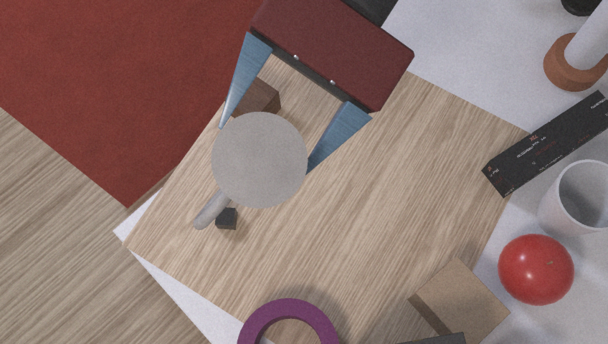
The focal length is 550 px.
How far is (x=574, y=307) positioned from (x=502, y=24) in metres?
0.397

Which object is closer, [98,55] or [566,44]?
[566,44]

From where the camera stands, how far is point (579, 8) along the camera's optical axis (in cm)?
78.4

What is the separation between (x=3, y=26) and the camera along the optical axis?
29.16 inches

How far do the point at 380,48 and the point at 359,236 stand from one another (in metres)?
0.319

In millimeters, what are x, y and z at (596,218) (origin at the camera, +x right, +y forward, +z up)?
(347, 655, -56)

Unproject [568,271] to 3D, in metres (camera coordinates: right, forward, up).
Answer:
(0.290, 0.606, -0.110)

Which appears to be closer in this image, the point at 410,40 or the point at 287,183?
the point at 287,183

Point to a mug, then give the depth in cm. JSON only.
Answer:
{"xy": [254, 164], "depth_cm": 39.4}

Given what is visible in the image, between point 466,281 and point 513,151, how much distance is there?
183mm

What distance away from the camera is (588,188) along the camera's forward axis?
0.663 m

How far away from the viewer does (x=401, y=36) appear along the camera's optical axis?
78.9 centimetres

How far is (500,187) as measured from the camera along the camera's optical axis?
69.5cm

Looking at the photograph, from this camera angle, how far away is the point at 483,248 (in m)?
0.686

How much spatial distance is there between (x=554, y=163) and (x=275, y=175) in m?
0.466

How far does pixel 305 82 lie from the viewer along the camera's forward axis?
76.8 cm

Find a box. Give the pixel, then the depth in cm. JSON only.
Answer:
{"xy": [459, 303], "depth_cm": 60.0}

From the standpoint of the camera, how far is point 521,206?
0.703 metres

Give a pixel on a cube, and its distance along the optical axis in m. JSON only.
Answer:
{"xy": [226, 218], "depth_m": 0.684}

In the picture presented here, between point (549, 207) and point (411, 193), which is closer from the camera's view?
point (549, 207)
